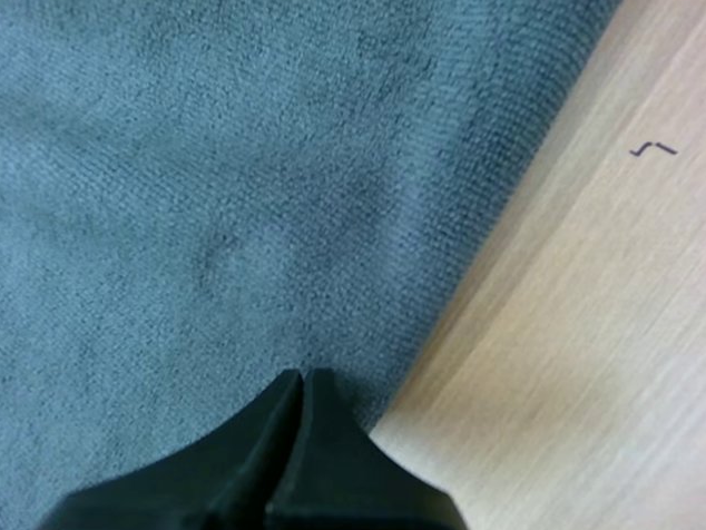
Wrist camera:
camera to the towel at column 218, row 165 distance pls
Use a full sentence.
The towel at column 218, row 165 appears at a camera distance of 12.6 cm.
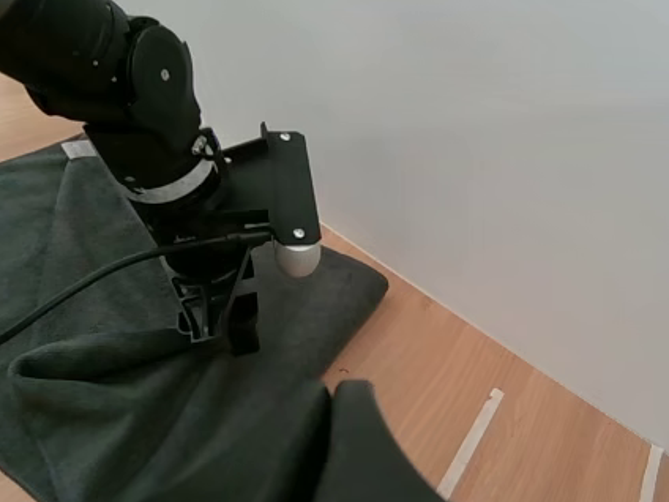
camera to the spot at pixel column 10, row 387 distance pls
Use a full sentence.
The spot at pixel column 10, row 387 appears at a camera distance of 46.5 cm.
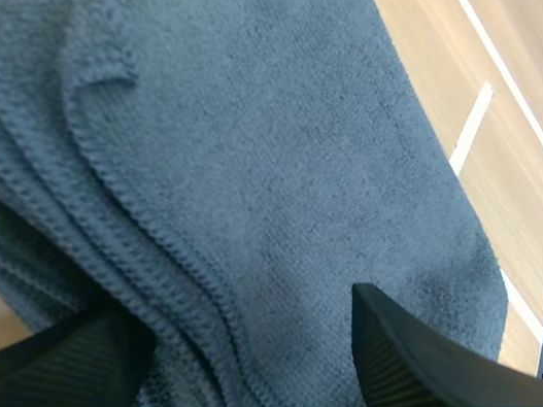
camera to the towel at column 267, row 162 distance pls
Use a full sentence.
The towel at column 267, row 162 appears at a camera distance of 14.4 cm.
